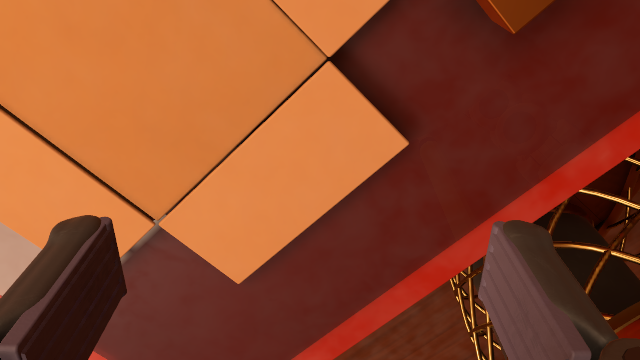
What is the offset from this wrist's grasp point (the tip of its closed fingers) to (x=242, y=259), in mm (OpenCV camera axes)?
(-70, 57, 352)

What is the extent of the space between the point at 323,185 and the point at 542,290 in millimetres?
346

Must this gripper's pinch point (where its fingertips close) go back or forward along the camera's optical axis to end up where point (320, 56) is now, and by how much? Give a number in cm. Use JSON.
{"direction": "forward", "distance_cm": 26.3}

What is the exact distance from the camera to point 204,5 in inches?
14.92

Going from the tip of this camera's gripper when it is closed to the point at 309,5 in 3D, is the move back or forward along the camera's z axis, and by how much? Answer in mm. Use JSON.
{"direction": "forward", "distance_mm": 241}

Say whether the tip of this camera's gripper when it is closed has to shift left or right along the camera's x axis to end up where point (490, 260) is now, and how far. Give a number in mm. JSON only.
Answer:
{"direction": "right", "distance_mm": 48}

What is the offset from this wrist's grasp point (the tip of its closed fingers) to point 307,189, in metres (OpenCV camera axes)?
(-0.007, -0.012, 0.316)

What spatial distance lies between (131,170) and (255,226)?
120 millimetres

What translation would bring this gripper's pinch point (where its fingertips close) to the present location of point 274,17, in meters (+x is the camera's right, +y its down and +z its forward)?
(-0.030, -0.143, 0.249)

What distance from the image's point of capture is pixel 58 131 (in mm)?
427

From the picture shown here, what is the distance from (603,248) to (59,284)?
23.61 inches

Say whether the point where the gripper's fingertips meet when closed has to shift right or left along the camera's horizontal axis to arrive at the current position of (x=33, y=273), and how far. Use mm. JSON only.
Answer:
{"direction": "left", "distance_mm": 56}

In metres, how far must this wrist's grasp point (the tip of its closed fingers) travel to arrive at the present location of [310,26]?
0.28

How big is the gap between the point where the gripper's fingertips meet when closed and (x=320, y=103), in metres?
0.29

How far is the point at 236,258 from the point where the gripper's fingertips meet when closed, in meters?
0.36

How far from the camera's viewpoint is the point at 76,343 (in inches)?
4.34

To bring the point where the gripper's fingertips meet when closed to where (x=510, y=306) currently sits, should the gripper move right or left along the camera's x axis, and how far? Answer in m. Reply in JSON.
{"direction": "right", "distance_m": 0.048}

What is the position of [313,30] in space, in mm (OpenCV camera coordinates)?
(-5, -114, 384)

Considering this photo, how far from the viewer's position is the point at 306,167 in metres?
0.44

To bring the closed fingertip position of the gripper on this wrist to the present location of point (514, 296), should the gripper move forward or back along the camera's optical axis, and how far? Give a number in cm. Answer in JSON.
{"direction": "back", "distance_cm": 2.0}
